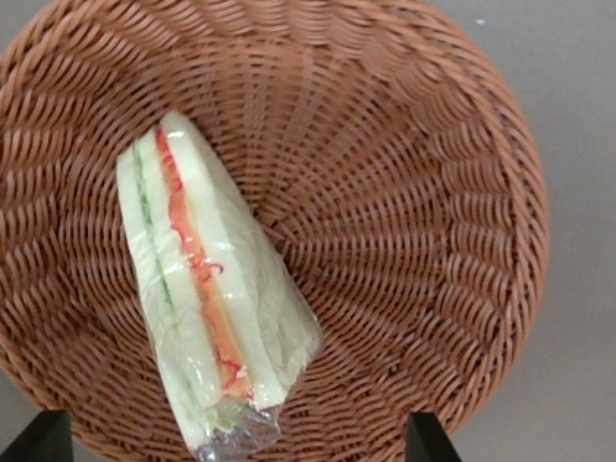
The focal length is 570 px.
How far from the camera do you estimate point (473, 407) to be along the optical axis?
0.305 m

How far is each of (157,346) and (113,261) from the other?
10.2 cm

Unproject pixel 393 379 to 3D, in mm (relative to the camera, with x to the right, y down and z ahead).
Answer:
(51, 88, 338)

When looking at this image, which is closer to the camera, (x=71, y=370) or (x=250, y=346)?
(x=250, y=346)

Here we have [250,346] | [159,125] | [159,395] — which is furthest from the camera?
[159,395]

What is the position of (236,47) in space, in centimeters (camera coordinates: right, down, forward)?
(-3.6, -9.1, 28.3)

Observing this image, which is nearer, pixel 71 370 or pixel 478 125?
pixel 478 125

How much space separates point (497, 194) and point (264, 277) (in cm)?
12.0

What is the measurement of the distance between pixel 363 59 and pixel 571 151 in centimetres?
12.8

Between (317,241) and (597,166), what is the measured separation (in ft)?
0.524

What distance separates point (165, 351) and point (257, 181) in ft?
0.363

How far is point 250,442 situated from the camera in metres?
0.224

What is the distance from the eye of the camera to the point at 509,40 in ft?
0.969

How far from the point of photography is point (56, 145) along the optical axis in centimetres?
29.4

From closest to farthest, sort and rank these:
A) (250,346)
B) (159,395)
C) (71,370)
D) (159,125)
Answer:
(250,346) < (159,125) < (71,370) < (159,395)

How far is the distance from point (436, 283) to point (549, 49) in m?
0.137

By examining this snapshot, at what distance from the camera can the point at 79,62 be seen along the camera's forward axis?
0.263m

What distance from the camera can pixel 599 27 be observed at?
0.293 metres

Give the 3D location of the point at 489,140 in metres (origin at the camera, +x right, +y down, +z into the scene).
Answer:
(0.081, -0.041, 0.260)

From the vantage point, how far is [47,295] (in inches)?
12.48

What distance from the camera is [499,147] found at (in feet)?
0.833

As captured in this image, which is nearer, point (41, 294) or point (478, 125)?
point (478, 125)

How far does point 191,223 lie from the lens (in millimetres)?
249
